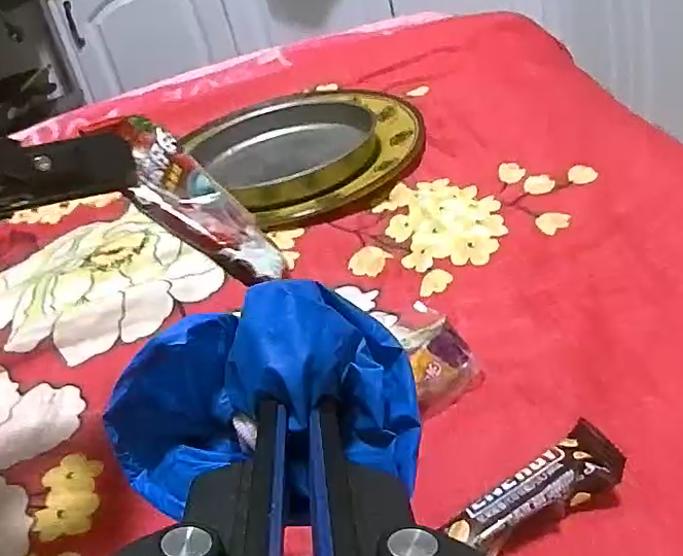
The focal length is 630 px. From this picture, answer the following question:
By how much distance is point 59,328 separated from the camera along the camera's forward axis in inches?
12.25

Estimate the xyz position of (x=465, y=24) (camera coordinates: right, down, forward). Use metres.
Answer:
(0.120, -0.238, 0.557)

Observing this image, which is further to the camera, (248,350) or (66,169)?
(66,169)

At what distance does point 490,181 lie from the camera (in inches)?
13.93

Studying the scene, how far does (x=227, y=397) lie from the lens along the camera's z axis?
129mm

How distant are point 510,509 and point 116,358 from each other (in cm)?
20.4

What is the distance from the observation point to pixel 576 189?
1.076ft

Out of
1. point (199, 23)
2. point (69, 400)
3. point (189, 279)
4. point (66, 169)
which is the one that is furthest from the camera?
point (199, 23)

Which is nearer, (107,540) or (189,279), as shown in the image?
(107,540)

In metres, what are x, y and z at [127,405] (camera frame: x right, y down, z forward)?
(-0.046, 0.028, 0.131)

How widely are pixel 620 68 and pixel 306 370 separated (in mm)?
1376

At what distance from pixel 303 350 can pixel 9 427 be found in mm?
222

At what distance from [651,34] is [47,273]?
1161 millimetres

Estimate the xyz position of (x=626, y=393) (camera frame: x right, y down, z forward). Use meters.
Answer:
(0.110, 0.044, 0.223)

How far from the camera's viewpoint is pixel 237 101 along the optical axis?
1.780 ft

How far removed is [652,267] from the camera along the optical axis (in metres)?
0.271

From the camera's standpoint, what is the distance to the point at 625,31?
1.164 metres

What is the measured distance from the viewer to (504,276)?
29.1 cm

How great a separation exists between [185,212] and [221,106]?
35.2 centimetres

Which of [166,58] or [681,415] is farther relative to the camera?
[166,58]

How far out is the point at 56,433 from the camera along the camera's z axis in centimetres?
26.1

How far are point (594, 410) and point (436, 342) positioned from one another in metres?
0.067

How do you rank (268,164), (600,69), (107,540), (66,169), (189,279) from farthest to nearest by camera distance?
(600,69)
(268,164)
(189,279)
(107,540)
(66,169)
